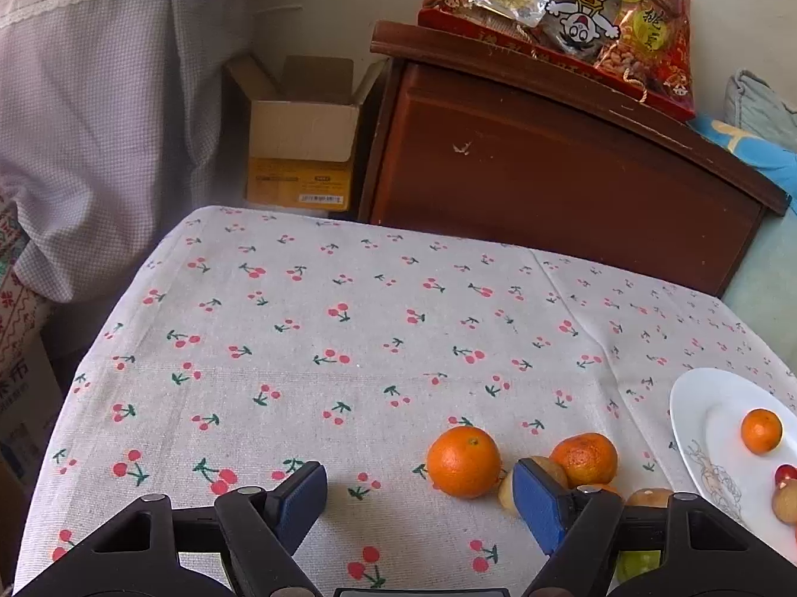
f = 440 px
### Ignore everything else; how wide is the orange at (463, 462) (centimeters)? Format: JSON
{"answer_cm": 2.8}

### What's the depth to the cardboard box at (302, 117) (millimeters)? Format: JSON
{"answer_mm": 419}

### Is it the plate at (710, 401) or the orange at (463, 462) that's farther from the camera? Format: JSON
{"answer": "plate"}

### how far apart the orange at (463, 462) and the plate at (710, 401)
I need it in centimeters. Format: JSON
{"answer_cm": 21.5}

